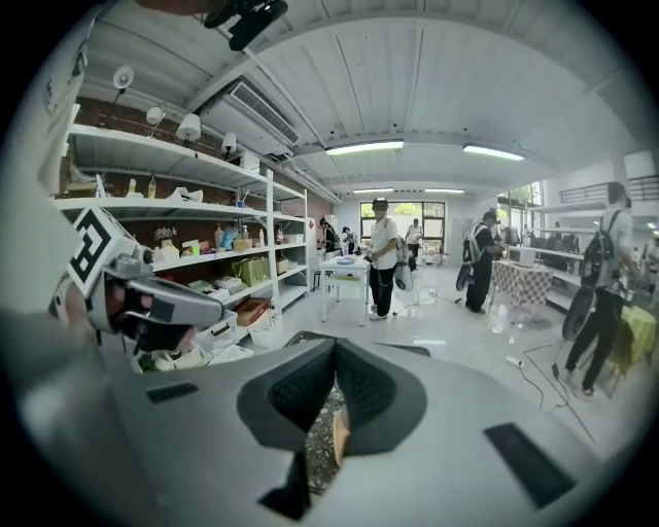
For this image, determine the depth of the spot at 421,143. It's about 204.9 cm away.
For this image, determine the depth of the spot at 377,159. It's about 317.8 cm away.
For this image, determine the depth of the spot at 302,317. It's about 216.5 cm away.
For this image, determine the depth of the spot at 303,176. It's about 336.9 cm away.
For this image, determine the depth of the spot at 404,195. It's about 518.3 cm away.
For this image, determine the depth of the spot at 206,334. It's about 97.5 cm away.
